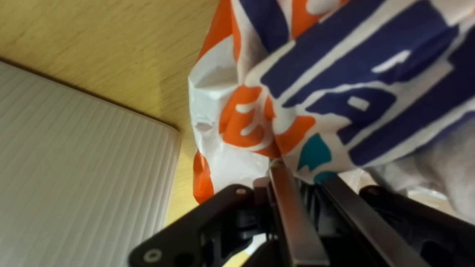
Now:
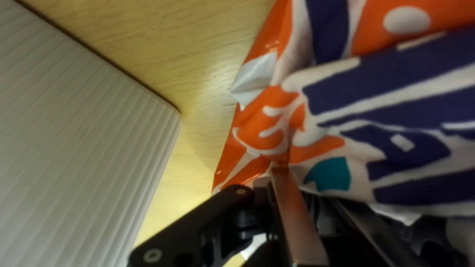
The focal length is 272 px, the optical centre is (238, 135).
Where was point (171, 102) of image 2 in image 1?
[167, 122]
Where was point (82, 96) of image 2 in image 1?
[88, 133]
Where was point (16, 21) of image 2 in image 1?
[22, 84]
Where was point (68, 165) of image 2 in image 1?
[88, 192]
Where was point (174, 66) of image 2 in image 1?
[162, 90]
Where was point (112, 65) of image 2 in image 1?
[109, 101]
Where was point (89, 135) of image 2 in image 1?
[101, 164]
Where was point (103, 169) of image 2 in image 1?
[119, 190]
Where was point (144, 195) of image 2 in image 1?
[159, 206]
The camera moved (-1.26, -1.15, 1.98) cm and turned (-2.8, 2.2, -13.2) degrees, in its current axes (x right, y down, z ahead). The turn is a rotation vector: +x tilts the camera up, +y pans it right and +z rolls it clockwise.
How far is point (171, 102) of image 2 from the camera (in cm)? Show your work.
In image 1: (167, 122)
Lens distortion: small
With the camera's turn undone = (167, 122) rotated by (2.8, -2.2, 13.2) degrees = (162, 91)
Disparity in y = 91 − 102 = -11 px
Pixels from centre = 91 − 135 = -44 px
Depth = (focal length × move down − pixels from centre × move ahead) ÷ disparity = (272 × (-1.15) − (-44) × 1.98) ÷ (-11) = (-312.8 − (-87.12)) ÷ (-11) = -225.68 ÷ (-11) = 20.5 cm
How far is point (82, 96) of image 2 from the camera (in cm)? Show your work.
In image 1: (88, 133)
Lens distortion: small
With the camera's turn undone = (88, 133) rotated by (2.8, -2.2, 13.2) degrees = (80, 83)
Disparity in y = 83 − 96 = -13 px
Pixels from centre = 83 − 135 = -52 px
Depth = (focal length × move down − pixels from centre × move ahead) ÷ disparity = (272 × (-1.15) − (-52) × 1.98) ÷ (-13) = (-312.8 − (-102.96)) ÷ (-13) = -209.84 ÷ (-13) = 16.1 cm
